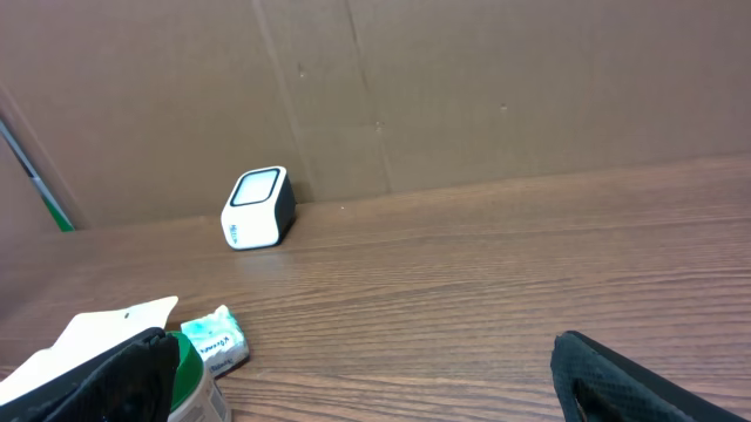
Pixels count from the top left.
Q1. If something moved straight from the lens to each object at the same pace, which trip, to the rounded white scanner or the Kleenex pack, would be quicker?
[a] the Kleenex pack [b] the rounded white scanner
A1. [a]

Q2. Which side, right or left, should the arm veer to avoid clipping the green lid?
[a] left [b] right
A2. [b]

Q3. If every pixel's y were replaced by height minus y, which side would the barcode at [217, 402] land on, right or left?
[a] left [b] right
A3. [a]

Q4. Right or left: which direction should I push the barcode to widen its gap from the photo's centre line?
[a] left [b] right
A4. [a]

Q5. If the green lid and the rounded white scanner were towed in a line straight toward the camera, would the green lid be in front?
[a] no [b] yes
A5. [b]

